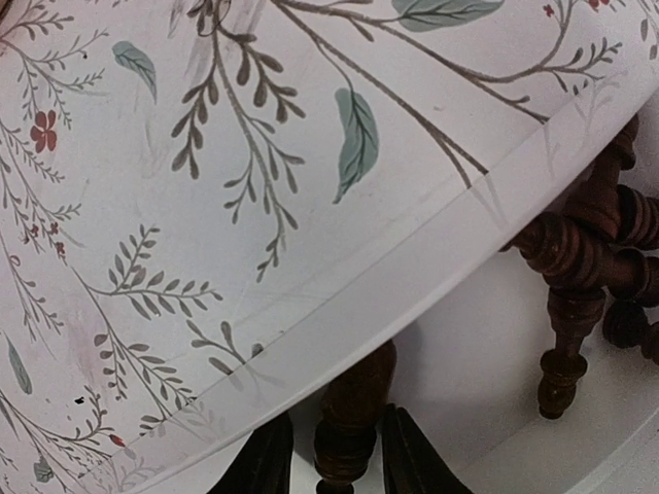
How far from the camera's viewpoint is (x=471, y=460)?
102 mm

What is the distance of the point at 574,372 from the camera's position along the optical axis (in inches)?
3.32

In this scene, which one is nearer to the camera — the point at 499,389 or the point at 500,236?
the point at 500,236

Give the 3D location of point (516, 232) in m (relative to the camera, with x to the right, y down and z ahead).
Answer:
(0.041, -0.003, 0.071)

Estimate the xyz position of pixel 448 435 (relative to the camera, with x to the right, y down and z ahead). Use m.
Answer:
(0.038, 0.062, 0.099)

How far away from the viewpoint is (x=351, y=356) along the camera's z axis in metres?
0.08

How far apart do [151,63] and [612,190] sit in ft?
0.42

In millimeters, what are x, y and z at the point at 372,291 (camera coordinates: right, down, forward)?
(10, 11, 84)

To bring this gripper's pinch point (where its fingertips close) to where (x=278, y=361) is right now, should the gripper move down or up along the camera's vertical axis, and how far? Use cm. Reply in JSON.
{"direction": "up", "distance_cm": 2.2}

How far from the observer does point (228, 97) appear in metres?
0.08

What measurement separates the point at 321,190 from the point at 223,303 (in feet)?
0.13

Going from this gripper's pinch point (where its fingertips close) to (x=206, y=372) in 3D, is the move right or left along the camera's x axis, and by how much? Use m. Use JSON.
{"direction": "left", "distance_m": 0.038}

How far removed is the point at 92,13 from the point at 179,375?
115 mm

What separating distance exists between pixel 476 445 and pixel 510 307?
53mm

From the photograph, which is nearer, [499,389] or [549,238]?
[549,238]

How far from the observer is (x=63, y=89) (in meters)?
0.08

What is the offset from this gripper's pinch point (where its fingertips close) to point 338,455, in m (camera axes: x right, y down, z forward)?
(0.001, 0.008, -0.005)

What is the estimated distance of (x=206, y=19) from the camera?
0.08 meters

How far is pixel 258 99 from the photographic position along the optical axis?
8.0 cm

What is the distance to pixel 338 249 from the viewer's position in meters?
0.09

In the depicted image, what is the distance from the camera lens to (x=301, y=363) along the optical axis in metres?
0.08

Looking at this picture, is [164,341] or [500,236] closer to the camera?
[500,236]

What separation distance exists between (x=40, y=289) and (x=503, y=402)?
0.16 metres

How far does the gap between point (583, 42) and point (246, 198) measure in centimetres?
11.0

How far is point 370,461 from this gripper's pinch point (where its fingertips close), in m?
0.02
